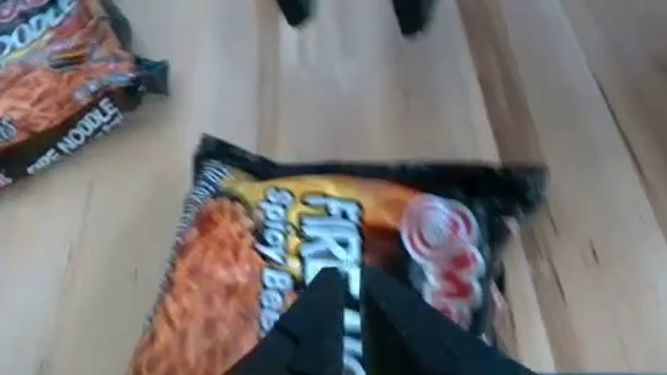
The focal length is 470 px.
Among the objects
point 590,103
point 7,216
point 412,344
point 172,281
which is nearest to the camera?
point 412,344

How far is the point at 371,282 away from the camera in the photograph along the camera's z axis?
3.69 inches

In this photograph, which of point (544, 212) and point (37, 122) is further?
point (37, 122)

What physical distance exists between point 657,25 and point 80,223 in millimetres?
261

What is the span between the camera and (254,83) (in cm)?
22.4

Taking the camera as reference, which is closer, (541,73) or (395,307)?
(395,307)

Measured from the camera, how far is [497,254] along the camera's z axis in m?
0.139

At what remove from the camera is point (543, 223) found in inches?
6.50

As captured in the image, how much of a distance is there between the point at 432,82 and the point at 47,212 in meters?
0.183

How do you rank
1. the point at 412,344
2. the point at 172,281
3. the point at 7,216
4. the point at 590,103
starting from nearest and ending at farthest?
the point at 412,344
the point at 172,281
the point at 590,103
the point at 7,216

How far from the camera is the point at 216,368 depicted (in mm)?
120

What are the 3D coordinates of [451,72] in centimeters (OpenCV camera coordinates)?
(5.1, -5.0, 20.7)

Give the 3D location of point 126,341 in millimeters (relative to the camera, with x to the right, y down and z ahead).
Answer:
(-78, 58, 167)

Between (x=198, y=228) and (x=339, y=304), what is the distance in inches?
3.03

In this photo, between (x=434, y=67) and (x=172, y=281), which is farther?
(x=434, y=67)

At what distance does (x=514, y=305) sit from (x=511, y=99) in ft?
0.284

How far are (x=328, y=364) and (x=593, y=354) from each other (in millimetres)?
116

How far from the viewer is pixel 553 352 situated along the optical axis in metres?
0.143

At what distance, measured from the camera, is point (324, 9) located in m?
0.243

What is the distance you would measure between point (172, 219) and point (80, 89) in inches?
2.83

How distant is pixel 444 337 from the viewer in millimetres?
69

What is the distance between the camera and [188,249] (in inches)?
5.55

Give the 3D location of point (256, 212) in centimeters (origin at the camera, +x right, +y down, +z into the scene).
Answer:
(-2.5, 0.8, 14.7)
